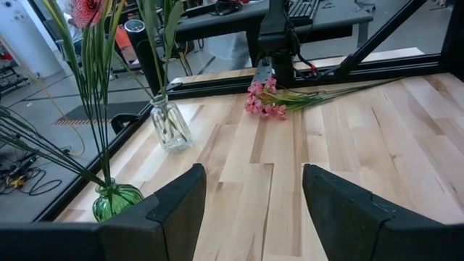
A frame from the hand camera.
Question: Gripper-to-green vase near (119, 196) alignment offset, please. In mm, please.
Answer: left 170 mm, down 139 mm

Question: How far should the end effector advance along its axis to be level with the green vase near (119, 196), in mm?
Answer: 179 mm

